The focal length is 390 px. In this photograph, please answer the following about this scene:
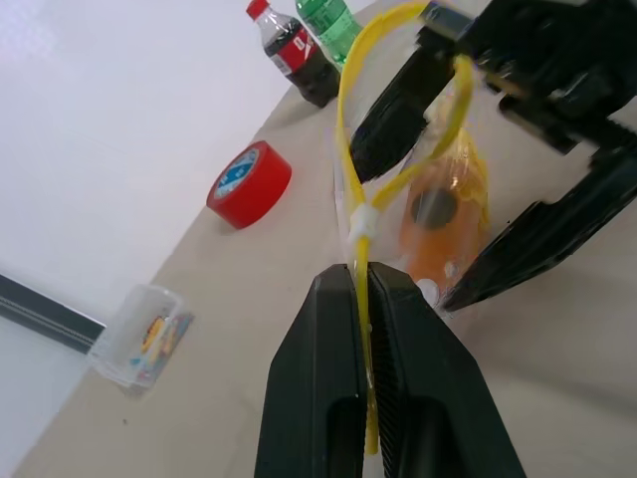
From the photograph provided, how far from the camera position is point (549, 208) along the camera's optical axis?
13.7 cm

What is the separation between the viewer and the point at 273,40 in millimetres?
481

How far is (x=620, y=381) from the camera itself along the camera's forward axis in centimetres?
13.6

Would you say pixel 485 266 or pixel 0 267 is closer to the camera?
pixel 485 266

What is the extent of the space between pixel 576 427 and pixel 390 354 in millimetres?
115

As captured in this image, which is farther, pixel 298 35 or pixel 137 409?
pixel 298 35

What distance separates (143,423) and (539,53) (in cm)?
39.5

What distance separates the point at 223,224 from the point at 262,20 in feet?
0.862

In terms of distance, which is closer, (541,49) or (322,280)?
(322,280)

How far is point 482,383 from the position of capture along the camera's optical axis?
6.2 cm

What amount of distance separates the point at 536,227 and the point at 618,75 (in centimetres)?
5.1

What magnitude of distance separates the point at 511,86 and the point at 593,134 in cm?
3.1

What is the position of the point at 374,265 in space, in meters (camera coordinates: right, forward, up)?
(0.013, 0.091, -0.006)

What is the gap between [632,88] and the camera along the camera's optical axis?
115mm

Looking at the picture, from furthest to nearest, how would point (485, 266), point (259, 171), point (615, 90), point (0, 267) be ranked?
1. point (0, 267)
2. point (259, 171)
3. point (485, 266)
4. point (615, 90)

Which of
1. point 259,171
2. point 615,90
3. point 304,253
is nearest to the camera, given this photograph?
point 615,90

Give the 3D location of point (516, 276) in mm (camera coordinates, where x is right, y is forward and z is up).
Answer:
(72, 143, -13)

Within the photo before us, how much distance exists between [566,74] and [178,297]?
44.4cm

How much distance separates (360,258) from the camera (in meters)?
0.094

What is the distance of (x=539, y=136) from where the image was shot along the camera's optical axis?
148mm

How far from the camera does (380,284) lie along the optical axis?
82mm

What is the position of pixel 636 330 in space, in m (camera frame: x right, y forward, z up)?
(0.115, 0.140, -0.032)

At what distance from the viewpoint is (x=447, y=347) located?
66 mm
